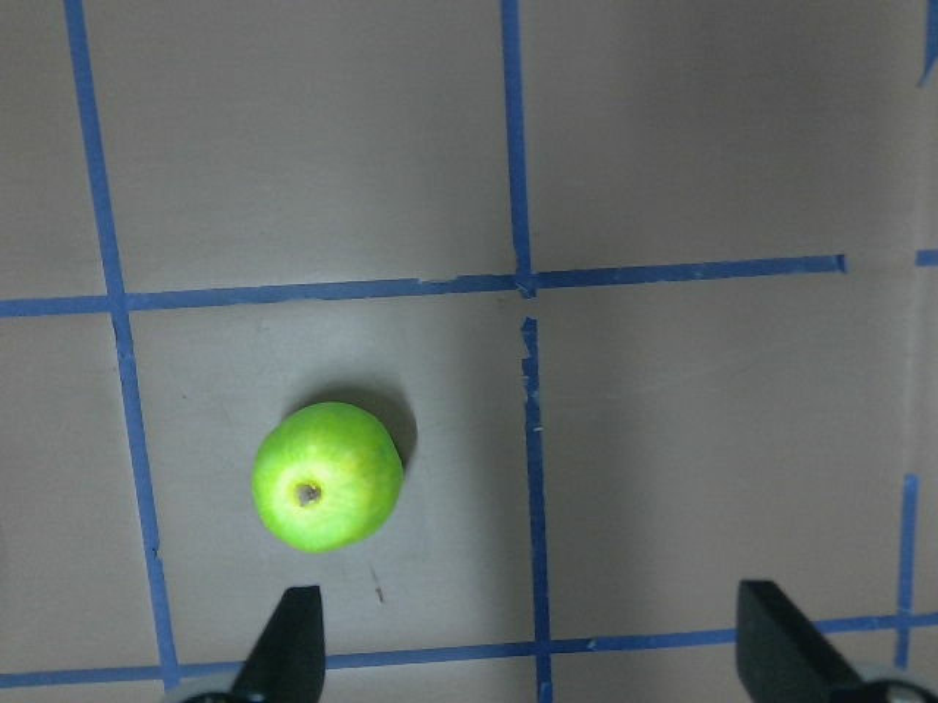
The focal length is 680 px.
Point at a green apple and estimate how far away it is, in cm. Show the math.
Position in the image: (327, 482)
Edge pixels: (255, 505), (395, 449)
Apparent size = sqrt((395 - 255)**2 + (505 - 449)**2) = 151 px
Real size ~ 7.9 cm
Depth = focal length * real size / apparent size = 680 * 7.9 / 151 = 35.6 cm
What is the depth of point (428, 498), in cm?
42.5
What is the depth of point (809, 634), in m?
0.120
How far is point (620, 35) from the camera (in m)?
0.380
